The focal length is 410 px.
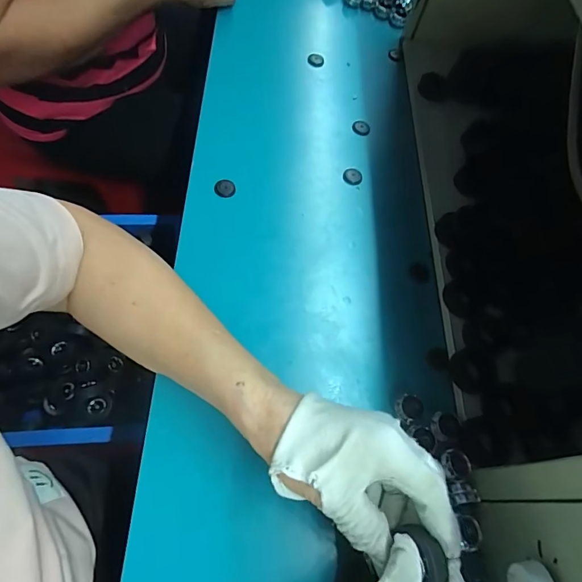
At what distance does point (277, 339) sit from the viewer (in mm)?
362

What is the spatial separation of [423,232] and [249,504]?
0.298 m

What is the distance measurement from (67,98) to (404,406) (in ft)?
2.021

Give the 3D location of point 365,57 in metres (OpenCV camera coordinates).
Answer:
(0.099, -0.311, 0.545)

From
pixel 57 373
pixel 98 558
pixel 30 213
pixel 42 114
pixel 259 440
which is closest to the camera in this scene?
pixel 259 440

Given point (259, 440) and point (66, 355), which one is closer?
point (259, 440)

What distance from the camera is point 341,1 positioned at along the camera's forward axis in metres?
0.586

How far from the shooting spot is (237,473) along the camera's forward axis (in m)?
0.312

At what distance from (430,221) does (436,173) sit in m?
0.075

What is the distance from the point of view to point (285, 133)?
0.483 meters

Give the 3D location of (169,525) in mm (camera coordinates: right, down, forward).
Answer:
(-88, 169, 296)

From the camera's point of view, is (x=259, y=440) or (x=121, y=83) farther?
(x=121, y=83)

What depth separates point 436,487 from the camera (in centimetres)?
24.5

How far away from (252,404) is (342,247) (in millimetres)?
202

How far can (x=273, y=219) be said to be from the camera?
1.357 feet

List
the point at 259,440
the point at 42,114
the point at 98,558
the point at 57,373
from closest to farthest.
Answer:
the point at 259,440
the point at 98,558
the point at 57,373
the point at 42,114

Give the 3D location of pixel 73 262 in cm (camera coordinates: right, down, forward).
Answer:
(-15.7, -2.1, 29.7)

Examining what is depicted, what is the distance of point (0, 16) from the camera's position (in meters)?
0.413

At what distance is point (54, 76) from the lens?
0.571m

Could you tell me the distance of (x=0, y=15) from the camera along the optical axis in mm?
413

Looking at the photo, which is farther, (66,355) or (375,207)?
(66,355)

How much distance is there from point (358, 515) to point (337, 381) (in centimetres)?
11.5

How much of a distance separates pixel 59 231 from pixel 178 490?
0.681 ft
